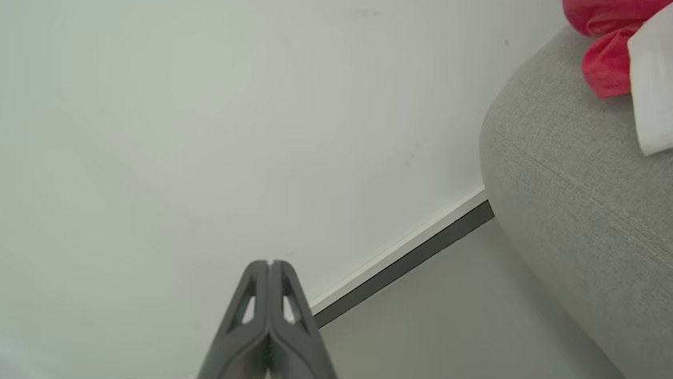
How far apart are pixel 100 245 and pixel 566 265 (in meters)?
0.67

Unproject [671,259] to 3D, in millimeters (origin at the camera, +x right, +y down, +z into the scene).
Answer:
(166, 35, 214)

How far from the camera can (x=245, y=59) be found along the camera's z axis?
54.5cm

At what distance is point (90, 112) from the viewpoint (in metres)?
0.54

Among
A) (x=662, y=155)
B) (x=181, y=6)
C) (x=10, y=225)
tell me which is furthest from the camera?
(x=10, y=225)

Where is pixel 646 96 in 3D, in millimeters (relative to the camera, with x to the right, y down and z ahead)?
(165, -50, 235)

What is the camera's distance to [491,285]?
62.9 cm

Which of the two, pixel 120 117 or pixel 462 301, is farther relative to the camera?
pixel 462 301

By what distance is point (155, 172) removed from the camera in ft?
1.95

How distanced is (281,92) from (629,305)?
1.518ft

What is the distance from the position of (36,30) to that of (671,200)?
26.26 inches

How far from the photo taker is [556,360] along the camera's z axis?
501 mm

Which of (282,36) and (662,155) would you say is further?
(282,36)

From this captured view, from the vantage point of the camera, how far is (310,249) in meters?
0.71

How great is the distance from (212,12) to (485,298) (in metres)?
0.57

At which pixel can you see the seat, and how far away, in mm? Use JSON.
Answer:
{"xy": [644, 249], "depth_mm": 229}

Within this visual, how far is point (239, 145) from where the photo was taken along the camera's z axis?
1.964ft

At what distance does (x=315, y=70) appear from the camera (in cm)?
56.8
